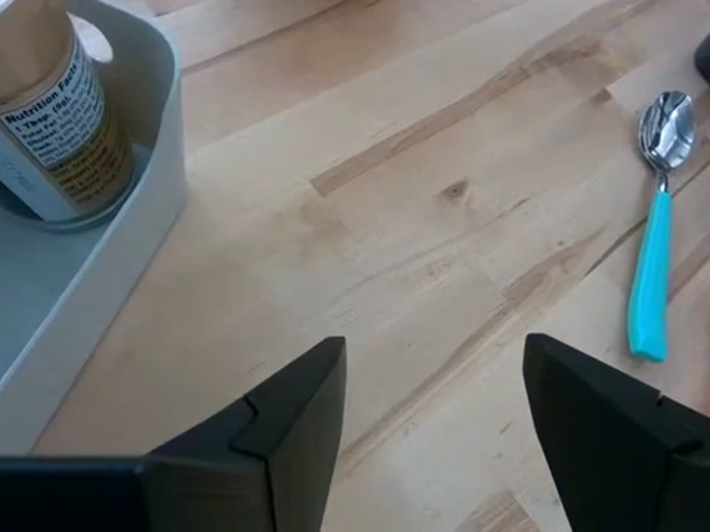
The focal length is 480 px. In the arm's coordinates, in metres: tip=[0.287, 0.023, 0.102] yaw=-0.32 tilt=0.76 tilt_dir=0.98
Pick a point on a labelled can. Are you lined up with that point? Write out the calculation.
Labelled can: pixel (9, 89)
Spot straight below the gripper: (353, 406)
Error right in the image ≈ -0.117 m
Error up in the image ≈ 0.075 m
Image right, in the arm's axes = (cos(yaw), sin(yaw)) = (cos(-0.32), sin(-0.32)) = (0.949, -0.315)
Image up, in the arm's axes = (-sin(yaw), cos(yaw)) = (0.315, 0.949)
Move = error right * image right + error up * image up = -0.117 * (0.949, -0.315) + 0.075 * (0.315, 0.949) = (-0.087, 0.108) m
New position = tip + move = (0.287, 0.023) + (-0.087, 0.108) = (0.200, 0.131) m
Distance to move = sqrt((-0.087)^2 + 0.108^2) = 0.139 m
Lined up (within 0.02 m)? 0.139 >= 0.02, so no
